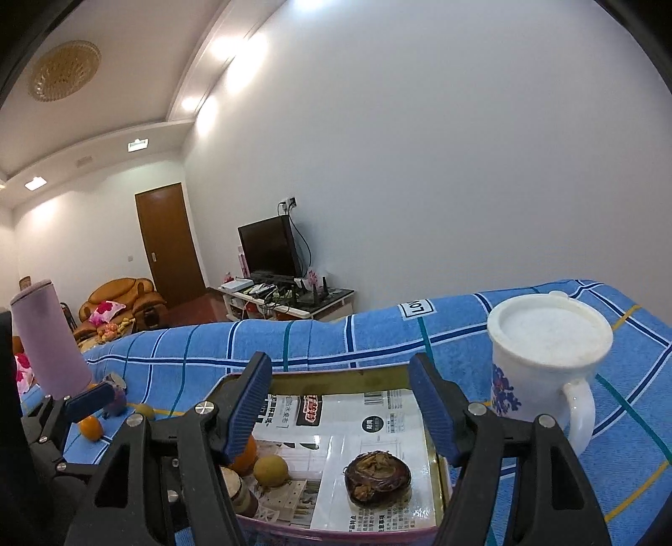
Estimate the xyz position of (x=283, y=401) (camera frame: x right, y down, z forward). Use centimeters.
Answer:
(-5.8, 11.5, 24.5)

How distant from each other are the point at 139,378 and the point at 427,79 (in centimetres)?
141.0

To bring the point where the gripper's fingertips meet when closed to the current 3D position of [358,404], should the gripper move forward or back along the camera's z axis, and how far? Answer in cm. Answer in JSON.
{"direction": "forward", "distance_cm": 9.9}

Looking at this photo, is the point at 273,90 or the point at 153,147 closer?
the point at 273,90

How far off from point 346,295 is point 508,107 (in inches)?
52.77

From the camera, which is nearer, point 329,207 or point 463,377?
point 463,377

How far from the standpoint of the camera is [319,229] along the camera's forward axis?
5.476 feet

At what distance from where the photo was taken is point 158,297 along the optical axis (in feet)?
9.373

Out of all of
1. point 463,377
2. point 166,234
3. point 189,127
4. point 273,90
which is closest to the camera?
point 463,377

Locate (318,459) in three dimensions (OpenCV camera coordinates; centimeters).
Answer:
(-1.7, 13.9, 17.8)

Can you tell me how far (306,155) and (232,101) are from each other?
4.610 feet

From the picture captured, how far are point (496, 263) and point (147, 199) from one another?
4.747m

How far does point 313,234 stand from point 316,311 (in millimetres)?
589

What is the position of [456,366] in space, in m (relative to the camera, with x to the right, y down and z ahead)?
(0.115, 0.075, 0.227)

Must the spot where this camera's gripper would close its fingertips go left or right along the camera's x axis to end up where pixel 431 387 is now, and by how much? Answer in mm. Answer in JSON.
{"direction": "right", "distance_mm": 34}

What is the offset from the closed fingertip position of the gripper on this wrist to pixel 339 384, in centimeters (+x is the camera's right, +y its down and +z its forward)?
(0.0, 5.4, 10.6)

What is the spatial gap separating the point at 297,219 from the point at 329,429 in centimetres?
172.9

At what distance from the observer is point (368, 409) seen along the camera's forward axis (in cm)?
22.3

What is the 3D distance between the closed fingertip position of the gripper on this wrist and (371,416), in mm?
121

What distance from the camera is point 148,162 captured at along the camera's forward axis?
3138mm

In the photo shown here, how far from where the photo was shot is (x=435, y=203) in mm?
1068

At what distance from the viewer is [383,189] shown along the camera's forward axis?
4.058 feet

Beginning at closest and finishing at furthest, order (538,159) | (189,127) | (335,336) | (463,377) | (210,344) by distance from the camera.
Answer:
(463,377), (335,336), (210,344), (538,159), (189,127)

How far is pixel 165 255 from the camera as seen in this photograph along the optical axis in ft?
11.862

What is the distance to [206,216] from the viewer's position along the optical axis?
3218 mm

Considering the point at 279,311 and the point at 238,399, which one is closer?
the point at 238,399

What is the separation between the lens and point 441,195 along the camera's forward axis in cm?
103.1
